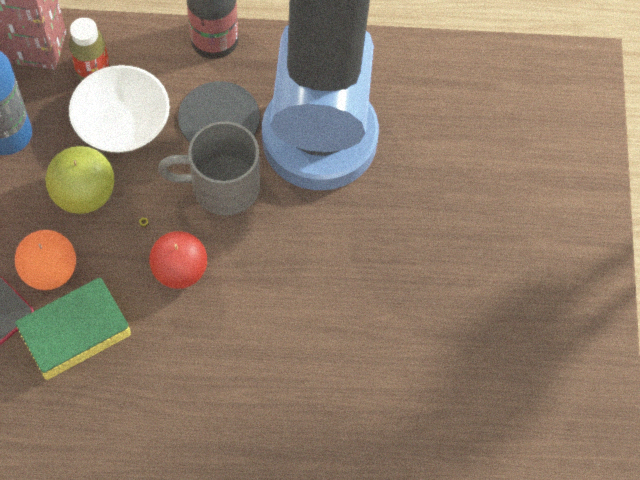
Depth estimate for the mug at <220, 162>, please. No need to be exact.
5 ft.
So how far is the bottle at <87, 48> from the sponge at <73, 328>? No need to be exact.
1 ft.
Checking: how far is the bottle at <87, 48> from my camera right now? No need to be exact.
5 ft.
At what distance from the camera does the coaster at <217, 108> appear? No need to be exact.
5 ft.
quick q: the point at <561, 150> under 4 ft from the cam? (yes/no)
No.
Tell me how far into the scene the sponge at <73, 328> sits, measured from the camera. No need to be exact.
5 ft.
Would you say the point at <128, 1> or the point at <44, 21> is farther from the camera?
The point at <128, 1>.
